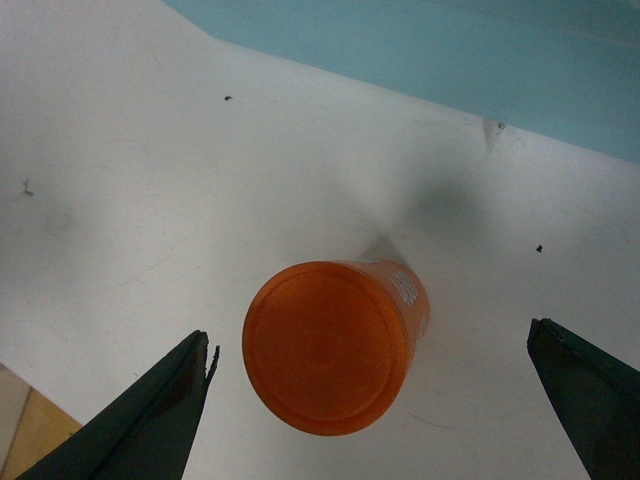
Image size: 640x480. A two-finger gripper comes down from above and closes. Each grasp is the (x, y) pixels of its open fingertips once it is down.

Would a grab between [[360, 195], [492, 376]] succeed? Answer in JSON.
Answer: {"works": false, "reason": "slips"}

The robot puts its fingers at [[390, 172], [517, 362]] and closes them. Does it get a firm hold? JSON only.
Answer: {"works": false, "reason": "misses"}

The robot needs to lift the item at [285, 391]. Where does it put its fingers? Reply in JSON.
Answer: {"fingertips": [[293, 244], [405, 423]]}

